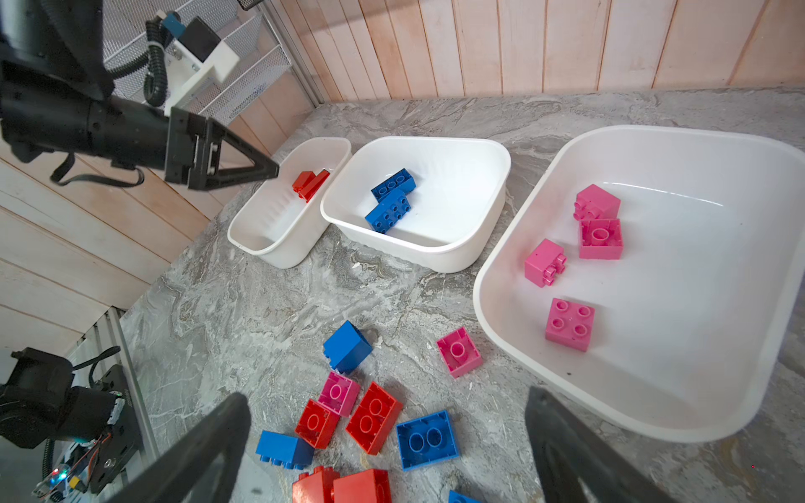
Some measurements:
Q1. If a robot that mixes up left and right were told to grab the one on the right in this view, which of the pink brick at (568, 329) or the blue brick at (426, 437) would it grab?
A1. the blue brick

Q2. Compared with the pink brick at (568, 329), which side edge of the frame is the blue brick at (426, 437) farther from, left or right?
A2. right

